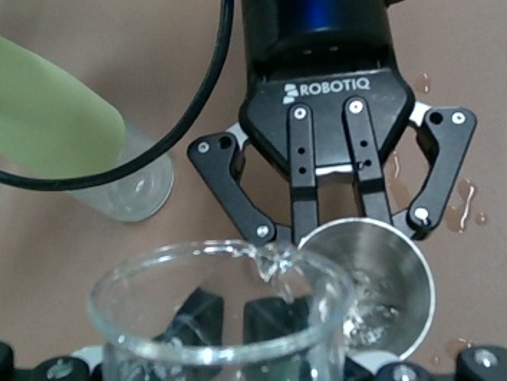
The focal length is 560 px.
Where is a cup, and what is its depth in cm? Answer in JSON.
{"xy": [220, 331], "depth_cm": 13.0}
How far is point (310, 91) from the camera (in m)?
0.235
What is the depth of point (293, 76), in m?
0.239
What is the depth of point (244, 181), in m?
0.462
